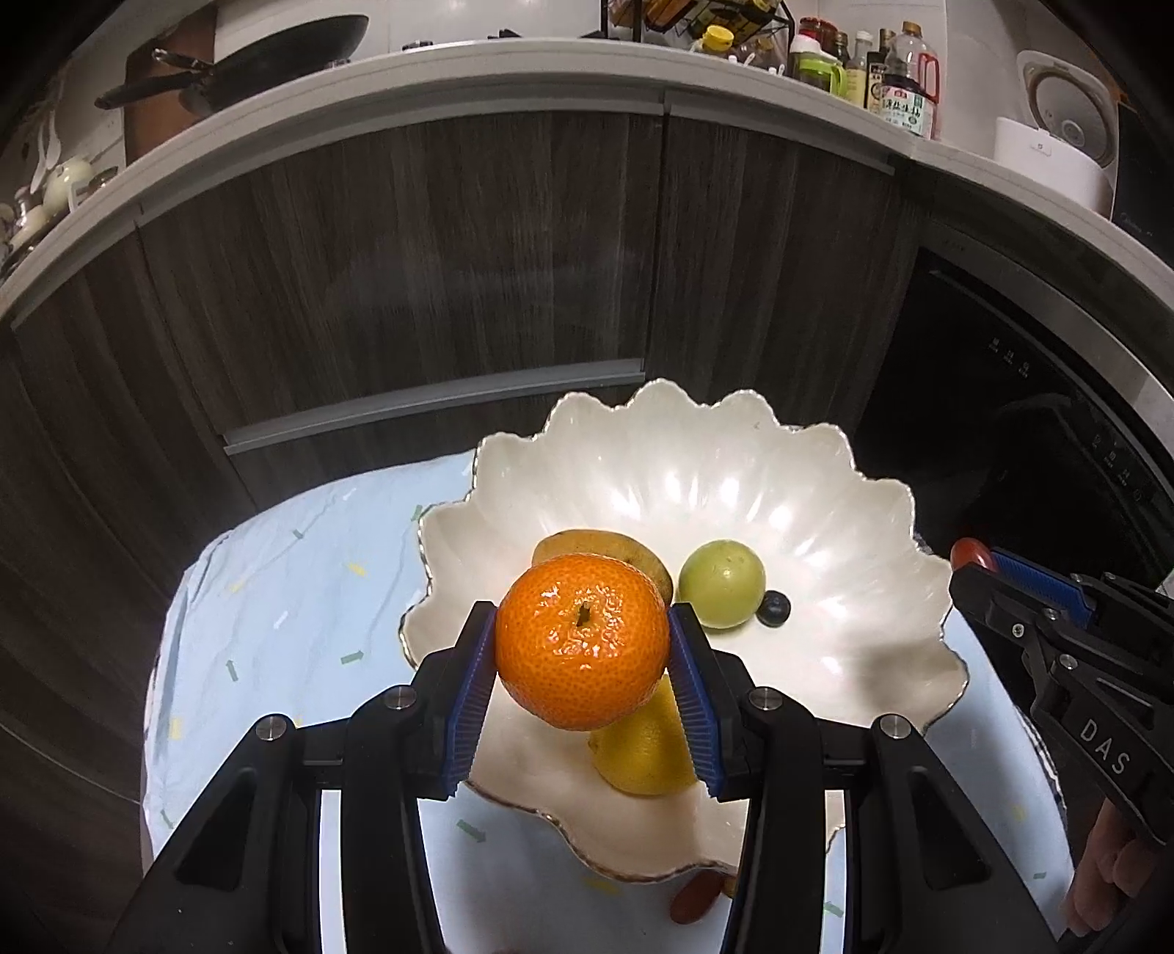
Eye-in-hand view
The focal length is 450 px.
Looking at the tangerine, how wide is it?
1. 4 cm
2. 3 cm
1.

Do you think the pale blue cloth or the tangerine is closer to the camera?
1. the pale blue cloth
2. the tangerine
2.

